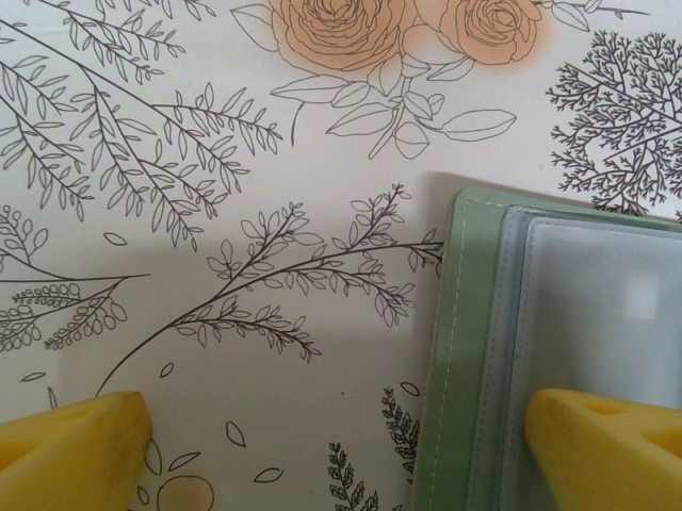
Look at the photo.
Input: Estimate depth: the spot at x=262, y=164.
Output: approx. 4.1 inches
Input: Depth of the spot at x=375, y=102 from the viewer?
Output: approx. 4.3 inches
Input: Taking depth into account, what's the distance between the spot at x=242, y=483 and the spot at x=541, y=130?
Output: approx. 4.6 inches
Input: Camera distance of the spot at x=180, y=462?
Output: approx. 3.8 inches
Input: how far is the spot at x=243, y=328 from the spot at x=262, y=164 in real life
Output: approx. 1.6 inches
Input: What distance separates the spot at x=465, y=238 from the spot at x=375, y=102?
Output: approx. 1.7 inches
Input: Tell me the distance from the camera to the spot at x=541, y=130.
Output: approx. 4.4 inches
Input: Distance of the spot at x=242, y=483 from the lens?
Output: approx. 3.8 inches
